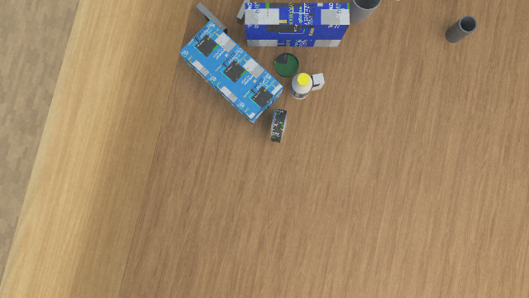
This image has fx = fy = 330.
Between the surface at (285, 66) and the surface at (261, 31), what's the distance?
13.0 centimetres
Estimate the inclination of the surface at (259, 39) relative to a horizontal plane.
90 degrees
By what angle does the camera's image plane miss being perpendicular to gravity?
4 degrees
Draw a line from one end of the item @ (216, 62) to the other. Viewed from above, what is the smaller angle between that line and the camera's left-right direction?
43 degrees
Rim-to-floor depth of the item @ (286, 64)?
1.1 centimetres
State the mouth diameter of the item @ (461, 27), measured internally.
3.9 centimetres
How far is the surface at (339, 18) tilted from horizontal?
0 degrees
